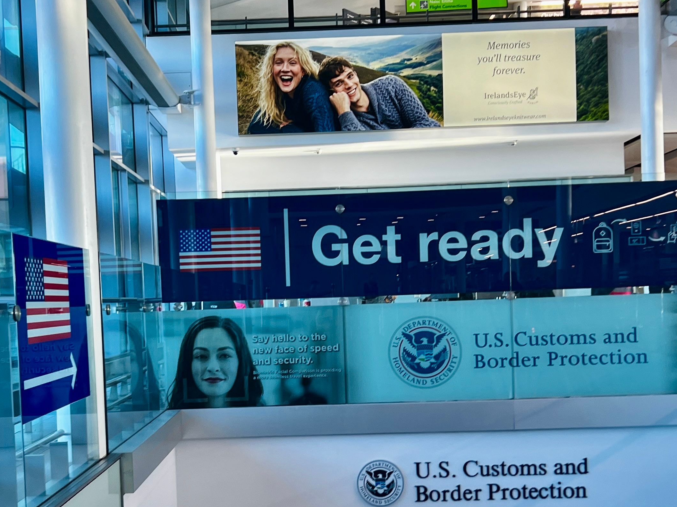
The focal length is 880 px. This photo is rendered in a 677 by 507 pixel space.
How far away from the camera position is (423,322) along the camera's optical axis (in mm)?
6467

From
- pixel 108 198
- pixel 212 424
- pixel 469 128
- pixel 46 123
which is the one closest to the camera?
pixel 46 123

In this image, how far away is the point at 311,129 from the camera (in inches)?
576

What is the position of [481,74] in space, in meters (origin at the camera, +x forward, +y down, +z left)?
(14.52, -2.84, -2.28)

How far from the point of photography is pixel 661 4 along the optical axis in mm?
14246

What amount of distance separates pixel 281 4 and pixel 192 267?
12687 millimetres

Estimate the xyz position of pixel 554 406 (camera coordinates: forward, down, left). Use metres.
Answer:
(6.34, 1.11, -1.55)

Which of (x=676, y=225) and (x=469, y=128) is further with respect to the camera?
(x=469, y=128)

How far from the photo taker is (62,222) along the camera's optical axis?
4.61m

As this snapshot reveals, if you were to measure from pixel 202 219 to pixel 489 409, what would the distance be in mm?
2531

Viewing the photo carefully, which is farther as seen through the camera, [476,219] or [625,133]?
[625,133]

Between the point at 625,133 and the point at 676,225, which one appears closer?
the point at 676,225

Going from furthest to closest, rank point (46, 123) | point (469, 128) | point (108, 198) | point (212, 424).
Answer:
point (469, 128), point (108, 198), point (212, 424), point (46, 123)

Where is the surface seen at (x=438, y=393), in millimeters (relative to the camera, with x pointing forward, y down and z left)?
(6389, 1024, -728)

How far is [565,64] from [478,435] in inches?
381

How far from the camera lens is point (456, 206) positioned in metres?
6.63

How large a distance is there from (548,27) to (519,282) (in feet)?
30.1

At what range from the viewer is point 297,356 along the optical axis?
6.38 meters

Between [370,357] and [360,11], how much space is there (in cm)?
1085

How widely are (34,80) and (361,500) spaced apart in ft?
16.1

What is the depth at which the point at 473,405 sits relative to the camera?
6346 mm

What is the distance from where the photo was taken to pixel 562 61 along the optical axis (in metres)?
14.6

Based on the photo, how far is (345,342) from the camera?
6407 millimetres
